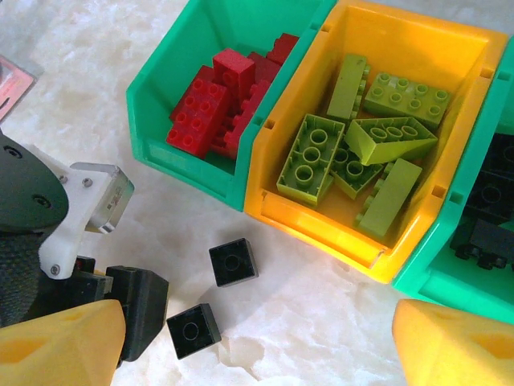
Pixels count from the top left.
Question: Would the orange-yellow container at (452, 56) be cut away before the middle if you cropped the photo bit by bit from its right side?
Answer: yes

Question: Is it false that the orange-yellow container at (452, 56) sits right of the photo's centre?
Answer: no

